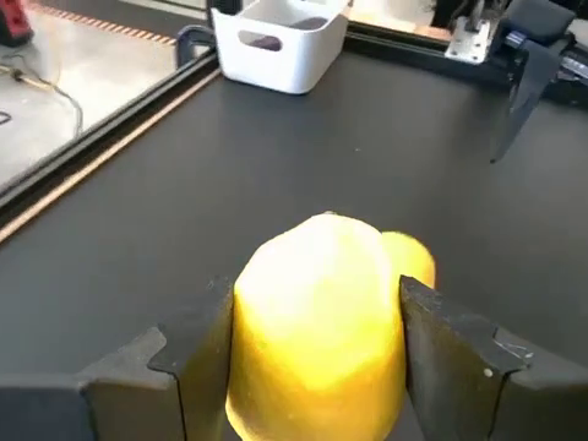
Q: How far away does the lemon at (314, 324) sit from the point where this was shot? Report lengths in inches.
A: 3.4 in
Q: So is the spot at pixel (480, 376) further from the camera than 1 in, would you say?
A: yes
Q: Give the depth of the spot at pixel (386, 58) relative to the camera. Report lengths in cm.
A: 61.5 cm
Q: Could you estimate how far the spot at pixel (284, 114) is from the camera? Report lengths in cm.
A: 47.5 cm
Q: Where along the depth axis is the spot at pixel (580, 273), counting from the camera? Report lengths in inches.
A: 13.0 in
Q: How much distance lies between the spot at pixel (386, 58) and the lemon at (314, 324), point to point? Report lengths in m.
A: 0.610 m
